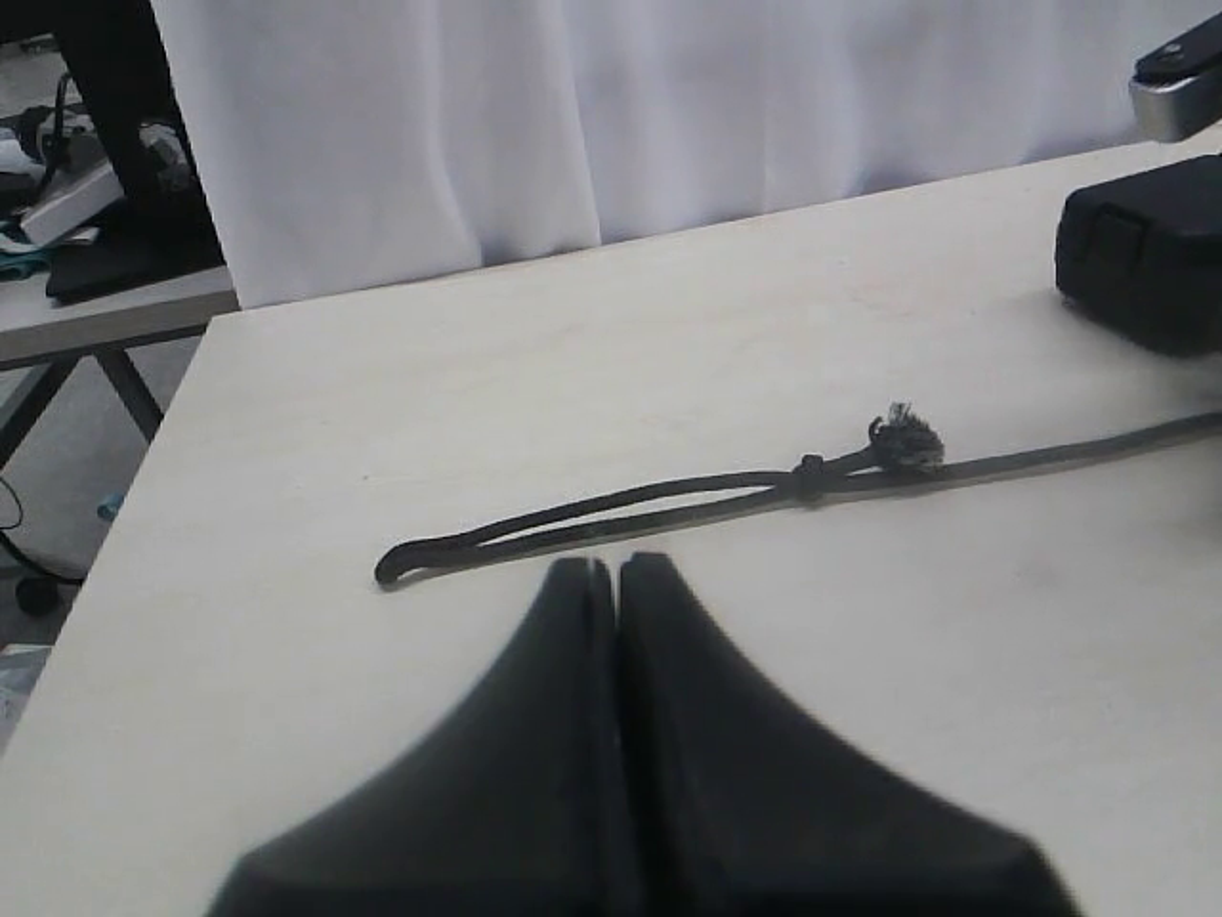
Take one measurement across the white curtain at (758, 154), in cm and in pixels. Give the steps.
Physical span ≈ 62.3 cm
Edges: (193, 154), (1070, 154)
Span in the image = 1070 − 193 = 877 px
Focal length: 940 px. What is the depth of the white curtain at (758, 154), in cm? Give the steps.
Distance = focal length × physical span ÷ span in the image = 940 × 62.3 ÷ 877 = 66.8 cm
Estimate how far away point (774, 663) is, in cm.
35.1
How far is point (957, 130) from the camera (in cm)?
68.8
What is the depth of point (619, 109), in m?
0.636
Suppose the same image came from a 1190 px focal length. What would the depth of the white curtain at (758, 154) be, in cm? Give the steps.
Distance = focal length × physical span ÷ span in the image = 1190 × 62.3 ÷ 877 = 84.5 cm
